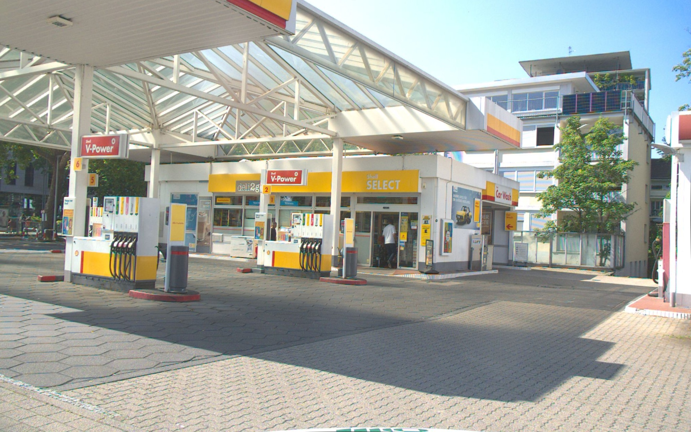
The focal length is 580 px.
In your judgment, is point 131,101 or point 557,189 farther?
point 557,189

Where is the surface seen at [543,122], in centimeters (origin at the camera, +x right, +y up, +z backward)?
(1255, 561, -3784)

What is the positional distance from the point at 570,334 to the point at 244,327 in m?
5.29

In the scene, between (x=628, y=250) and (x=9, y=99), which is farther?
(x=628, y=250)

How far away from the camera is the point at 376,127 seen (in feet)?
72.0

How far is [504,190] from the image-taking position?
28.1 metres

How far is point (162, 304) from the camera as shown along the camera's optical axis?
35.5 feet

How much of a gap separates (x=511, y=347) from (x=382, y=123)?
1464cm

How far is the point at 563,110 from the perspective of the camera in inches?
1444

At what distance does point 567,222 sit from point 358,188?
20237 millimetres

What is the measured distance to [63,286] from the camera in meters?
12.4

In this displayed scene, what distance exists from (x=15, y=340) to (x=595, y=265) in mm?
31681

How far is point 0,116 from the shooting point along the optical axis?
91.5 ft

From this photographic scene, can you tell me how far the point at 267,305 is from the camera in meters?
11.7

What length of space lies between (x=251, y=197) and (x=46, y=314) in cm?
2160

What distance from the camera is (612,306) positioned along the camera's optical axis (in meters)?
13.9

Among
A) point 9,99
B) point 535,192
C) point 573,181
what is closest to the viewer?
point 9,99

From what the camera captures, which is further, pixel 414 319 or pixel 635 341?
pixel 414 319

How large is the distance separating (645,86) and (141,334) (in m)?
85.9

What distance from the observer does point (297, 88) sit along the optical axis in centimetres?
2096

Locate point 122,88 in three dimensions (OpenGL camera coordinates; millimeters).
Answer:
(-9872, 5126, -25098)

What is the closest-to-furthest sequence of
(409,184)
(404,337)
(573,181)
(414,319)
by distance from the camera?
(404,337)
(414,319)
(409,184)
(573,181)

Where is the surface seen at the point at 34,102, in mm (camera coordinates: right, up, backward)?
(-14744, 4904, -27040)
